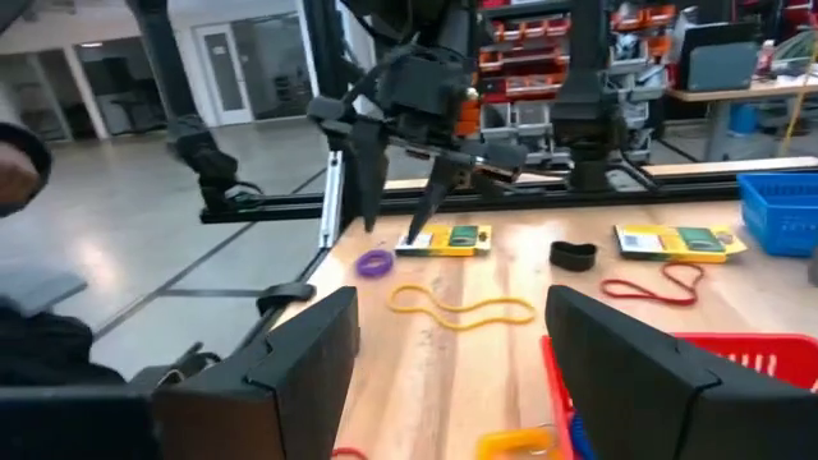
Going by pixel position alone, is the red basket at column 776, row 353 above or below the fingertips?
In the camera image, the red basket at column 776, row 353 is below the fingertips.
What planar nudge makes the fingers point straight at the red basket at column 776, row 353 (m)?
0.204 meters to the right and 0.096 meters down in the tool frame.
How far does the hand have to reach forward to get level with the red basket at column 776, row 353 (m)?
0.105 meters.
